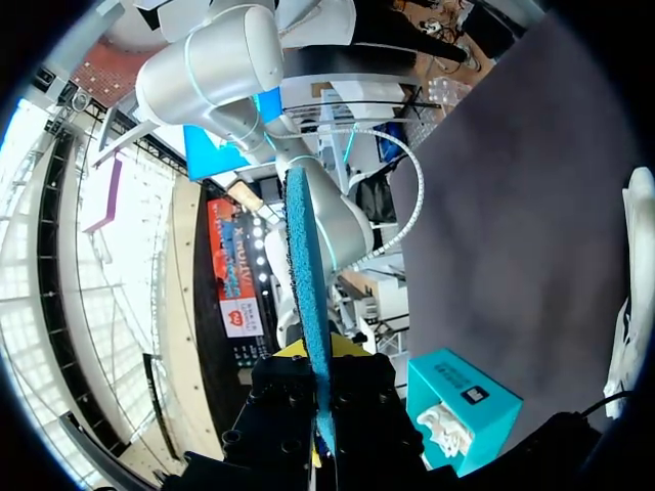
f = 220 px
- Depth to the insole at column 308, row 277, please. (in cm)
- Somewhere near 7.0 centimeters.
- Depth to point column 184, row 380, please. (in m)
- Roughly 3.615 meters.
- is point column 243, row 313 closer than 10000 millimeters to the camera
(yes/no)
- Yes
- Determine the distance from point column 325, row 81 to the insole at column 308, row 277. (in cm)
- Close to 188.8 centimeters.
